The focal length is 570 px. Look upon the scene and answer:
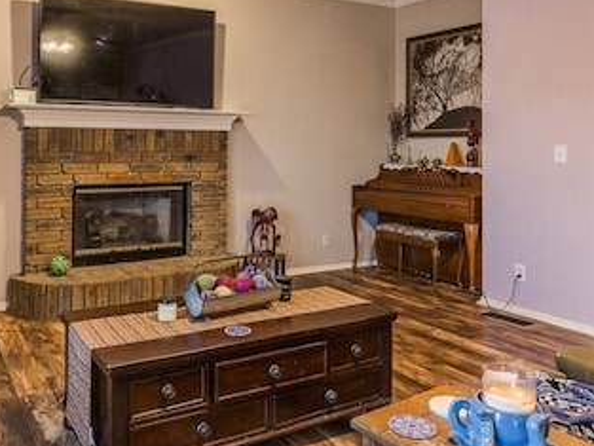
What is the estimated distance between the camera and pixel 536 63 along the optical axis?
4104 millimetres

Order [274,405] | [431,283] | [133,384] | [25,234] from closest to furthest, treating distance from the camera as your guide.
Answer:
[133,384]
[274,405]
[25,234]
[431,283]

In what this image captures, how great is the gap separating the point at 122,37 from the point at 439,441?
148 inches

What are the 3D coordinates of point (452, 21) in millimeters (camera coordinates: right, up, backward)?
(1413, 1869, -5288)

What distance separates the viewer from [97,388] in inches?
81.0

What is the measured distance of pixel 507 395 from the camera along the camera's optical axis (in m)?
1.25

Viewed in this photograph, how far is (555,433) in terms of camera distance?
4.37 ft

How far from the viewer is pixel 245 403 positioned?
7.34 ft

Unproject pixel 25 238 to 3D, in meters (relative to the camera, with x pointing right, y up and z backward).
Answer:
(-1.97, -0.11, -3.97)

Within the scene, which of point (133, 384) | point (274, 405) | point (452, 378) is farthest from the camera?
point (452, 378)

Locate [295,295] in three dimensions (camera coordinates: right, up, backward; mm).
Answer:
(-23, -332, -2798)

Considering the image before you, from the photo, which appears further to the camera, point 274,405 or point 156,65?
point 156,65

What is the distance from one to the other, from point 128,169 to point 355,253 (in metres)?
2.47

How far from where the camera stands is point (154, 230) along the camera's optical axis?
463 cm

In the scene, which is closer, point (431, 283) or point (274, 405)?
point (274, 405)

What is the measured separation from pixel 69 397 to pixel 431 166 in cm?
395

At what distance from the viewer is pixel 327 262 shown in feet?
18.8

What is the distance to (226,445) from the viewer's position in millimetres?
2204

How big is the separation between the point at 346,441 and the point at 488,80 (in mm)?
3027

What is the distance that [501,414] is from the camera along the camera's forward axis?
3.93 feet

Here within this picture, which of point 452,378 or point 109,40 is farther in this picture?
point 109,40

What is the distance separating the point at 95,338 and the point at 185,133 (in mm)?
2755

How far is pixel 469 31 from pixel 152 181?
3.06 meters
